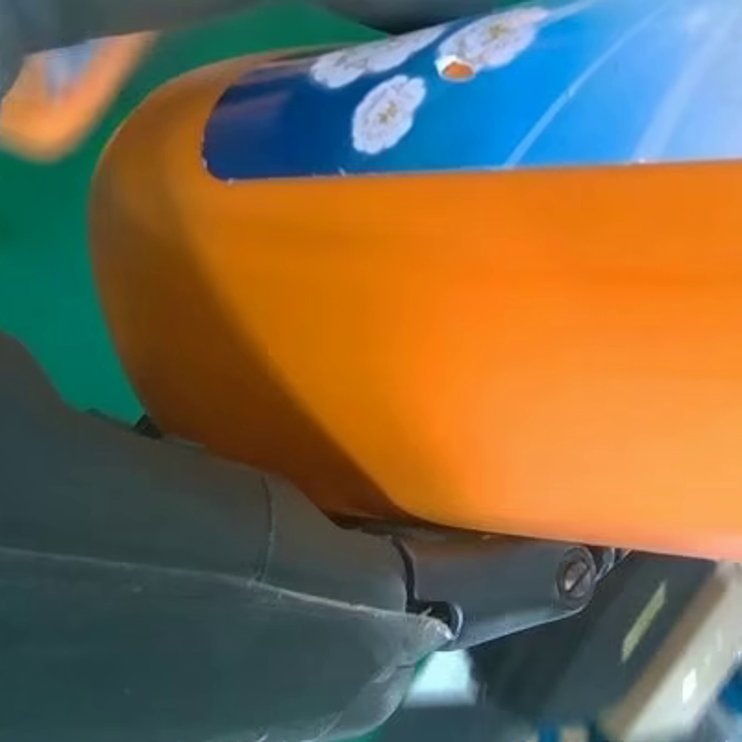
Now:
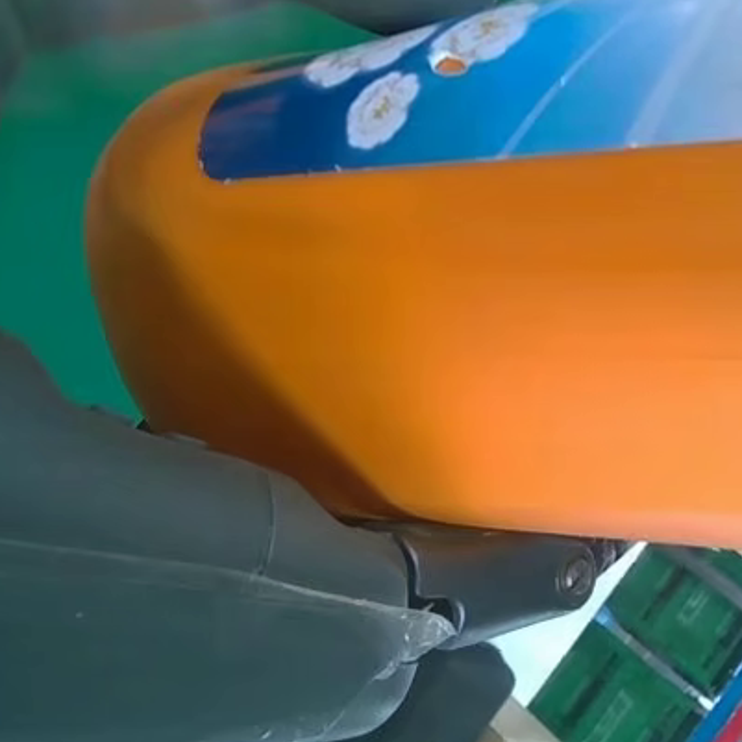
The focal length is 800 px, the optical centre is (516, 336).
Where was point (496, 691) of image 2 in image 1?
hidden
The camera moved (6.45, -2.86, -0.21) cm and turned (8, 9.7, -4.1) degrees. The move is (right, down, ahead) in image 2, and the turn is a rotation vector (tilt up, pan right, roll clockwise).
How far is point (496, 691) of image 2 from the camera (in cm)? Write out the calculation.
Match in image 1: hidden, so can't triangulate
Depth by eye: about 73.7 cm
